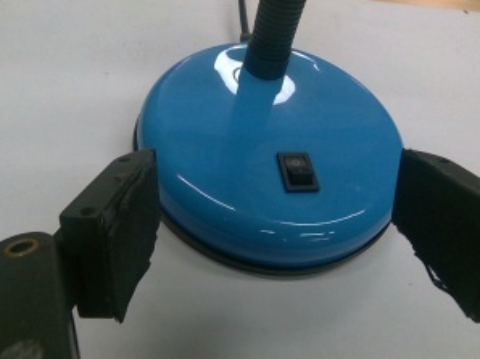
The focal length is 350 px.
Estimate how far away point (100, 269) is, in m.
0.066
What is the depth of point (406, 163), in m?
0.095
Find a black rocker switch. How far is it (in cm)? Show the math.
Pixel: (300, 177)
Edges: (282, 176), (312, 168)
Apparent size = √((312 − 282)² + (176 − 168)²) = 31 px
Physical size ≈ 1.4 cm
Depth = focal length × physical size ÷ apparent size = 350 × 1.4 ÷ 31 = 15.8 cm
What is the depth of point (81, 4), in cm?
25.0
